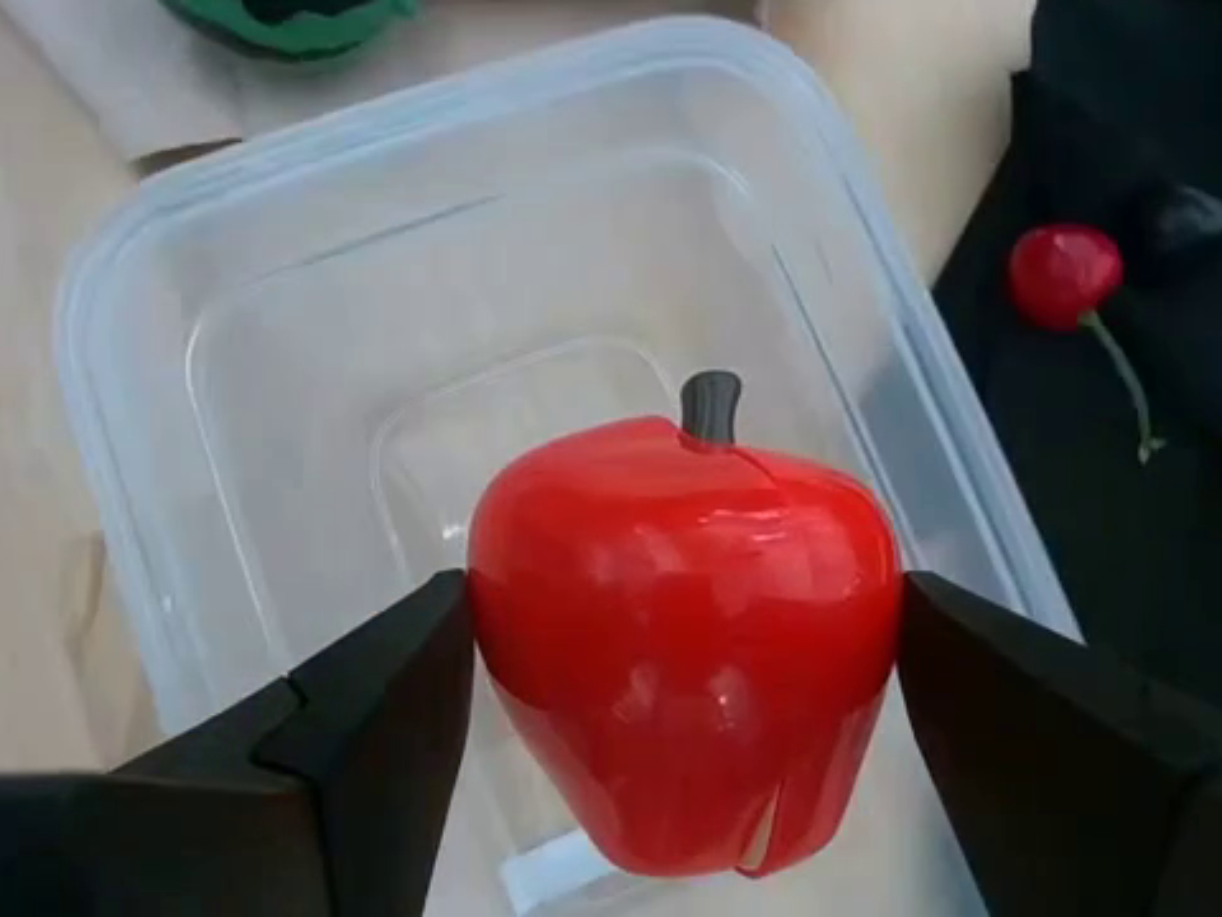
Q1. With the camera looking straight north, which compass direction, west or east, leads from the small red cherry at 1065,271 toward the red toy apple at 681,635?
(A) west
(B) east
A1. A

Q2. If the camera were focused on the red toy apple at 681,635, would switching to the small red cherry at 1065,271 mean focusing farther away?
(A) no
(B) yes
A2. B

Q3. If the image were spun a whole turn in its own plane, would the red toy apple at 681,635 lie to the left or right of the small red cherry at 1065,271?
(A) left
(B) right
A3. A

